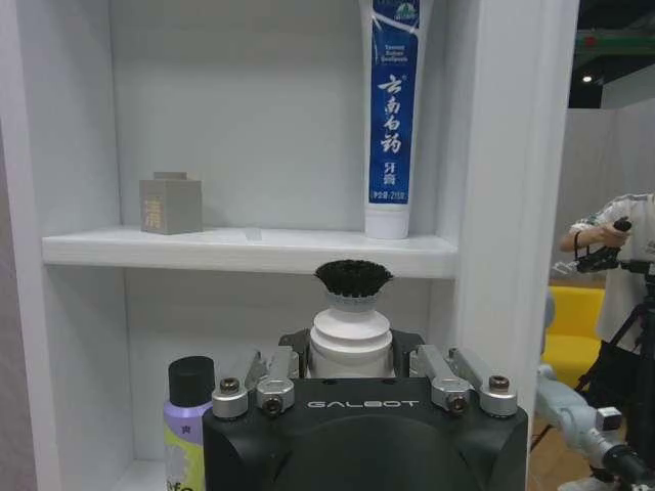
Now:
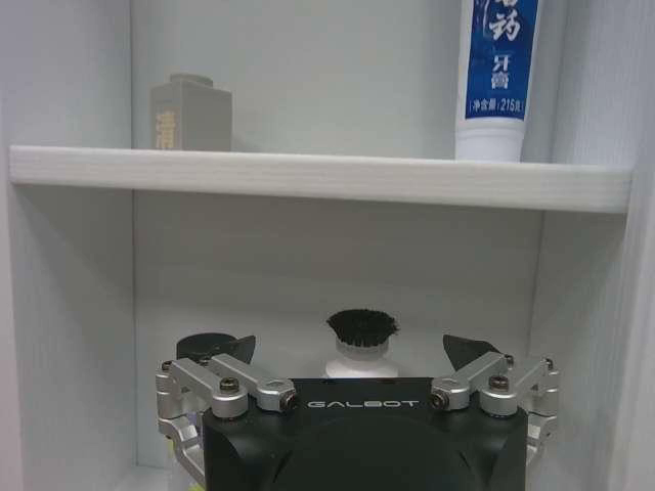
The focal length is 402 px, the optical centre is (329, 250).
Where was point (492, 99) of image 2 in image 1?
[385, 192]
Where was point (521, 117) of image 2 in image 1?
[405, 202]
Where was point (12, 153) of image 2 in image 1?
[44, 243]
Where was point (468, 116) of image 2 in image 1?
[370, 201]
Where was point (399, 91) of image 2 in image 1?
[327, 171]
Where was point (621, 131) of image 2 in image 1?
[456, 225]
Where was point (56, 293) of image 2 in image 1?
[74, 336]
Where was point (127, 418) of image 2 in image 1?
[126, 425]
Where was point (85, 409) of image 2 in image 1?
[97, 421]
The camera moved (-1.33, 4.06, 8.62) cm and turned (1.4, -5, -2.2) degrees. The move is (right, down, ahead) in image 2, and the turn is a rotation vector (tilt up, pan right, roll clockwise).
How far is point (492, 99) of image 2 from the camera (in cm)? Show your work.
Same point in image 1: (385, 192)
Lens distortion: small
Corrected for the turn = (385, 192) rotated by (-1.4, 5, 2.2) degrees = (423, 204)
Parallax in y = 204 − 99 = 105 px
Pixels from centre = 204 − 250 = -46 px
Depth = (focal length × move down − pixels from centre × move ahead) / parallax = (402 × 4.06 − (-46) × 8.62) / 105 = (1632.12 − (-396.52)) / 105 = 2028.64 / 105 = 19.3 cm
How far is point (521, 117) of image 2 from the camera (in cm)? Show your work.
Same point in image 1: (405, 202)
Lens distortion: small
Corrected for the turn = (405, 202) rotated by (-1.4, 5, 2.2) degrees = (443, 215)
Parallax in y = 215 − 117 = 98 px
Pixels from centre = 215 − 250 = -35 px
Depth = (focal length × move down − pixels from centre × move ahead) / parallax = (402 × 4.06 − (-35) × 8.62) / 98 = (1632.12 − (-301.7)) / 98 = 1933.82 / 98 = 19.7 cm
